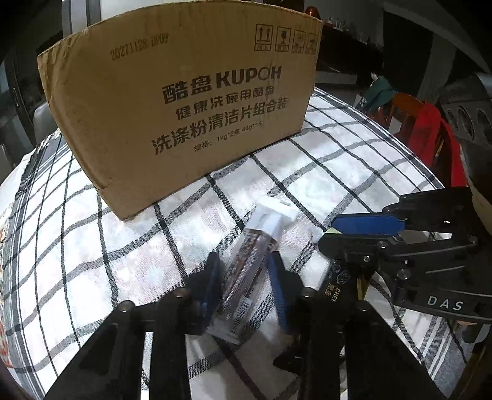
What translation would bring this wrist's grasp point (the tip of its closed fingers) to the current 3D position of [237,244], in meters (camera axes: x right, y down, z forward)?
(-0.004, -0.010, 0.003)

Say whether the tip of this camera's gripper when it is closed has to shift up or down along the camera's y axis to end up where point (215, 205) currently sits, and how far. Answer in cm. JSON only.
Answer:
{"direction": "up", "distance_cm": 3.7}

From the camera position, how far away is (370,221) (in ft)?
0.375

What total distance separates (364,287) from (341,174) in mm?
122

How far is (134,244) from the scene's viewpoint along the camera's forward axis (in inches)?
5.21

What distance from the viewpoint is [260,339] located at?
0.321ft

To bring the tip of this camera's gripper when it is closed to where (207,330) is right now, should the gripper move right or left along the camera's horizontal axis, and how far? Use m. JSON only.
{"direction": "left", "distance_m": 0.021}

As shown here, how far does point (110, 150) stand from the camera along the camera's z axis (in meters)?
0.093

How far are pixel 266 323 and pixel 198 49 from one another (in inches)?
6.88

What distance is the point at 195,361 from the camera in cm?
8.7

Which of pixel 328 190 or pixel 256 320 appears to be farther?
pixel 328 190

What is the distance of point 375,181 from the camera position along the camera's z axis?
0.181m

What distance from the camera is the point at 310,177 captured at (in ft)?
0.588

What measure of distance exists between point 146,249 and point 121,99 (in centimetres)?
10.7

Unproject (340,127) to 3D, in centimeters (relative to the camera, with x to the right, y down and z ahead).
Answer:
(15.1, -12.8, 24.7)

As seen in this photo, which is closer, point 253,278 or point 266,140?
point 253,278

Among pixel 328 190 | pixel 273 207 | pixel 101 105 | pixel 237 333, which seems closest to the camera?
pixel 101 105

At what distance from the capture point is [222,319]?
0.097m

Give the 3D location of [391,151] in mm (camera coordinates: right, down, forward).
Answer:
(236, -92, 223)

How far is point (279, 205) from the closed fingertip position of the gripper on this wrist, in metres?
0.051

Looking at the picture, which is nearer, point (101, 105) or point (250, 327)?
point (101, 105)

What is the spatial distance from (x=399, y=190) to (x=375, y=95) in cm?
39.4

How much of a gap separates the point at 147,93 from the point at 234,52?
0.064 meters

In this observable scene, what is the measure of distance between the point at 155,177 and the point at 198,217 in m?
0.047

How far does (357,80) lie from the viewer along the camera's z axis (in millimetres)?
2356

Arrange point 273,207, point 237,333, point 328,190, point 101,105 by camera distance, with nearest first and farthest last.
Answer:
point 101,105 < point 237,333 < point 273,207 < point 328,190

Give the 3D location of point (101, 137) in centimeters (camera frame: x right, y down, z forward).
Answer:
(-8.4, -4.2, 8.3)
